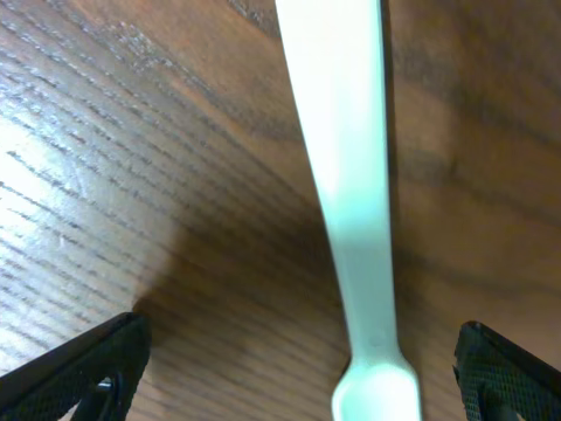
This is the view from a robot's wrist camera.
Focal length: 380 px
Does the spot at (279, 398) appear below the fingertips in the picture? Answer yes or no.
Yes.
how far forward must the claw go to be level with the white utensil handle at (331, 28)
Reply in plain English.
Depth-wise, along the approach, the white utensil handle at (331, 28) lies in front of the fingers by 1.9 centimeters.
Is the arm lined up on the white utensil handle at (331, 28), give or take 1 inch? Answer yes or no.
no
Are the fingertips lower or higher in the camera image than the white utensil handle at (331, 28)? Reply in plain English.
In the camera image, the fingertips appear lower than the white utensil handle at (331, 28).
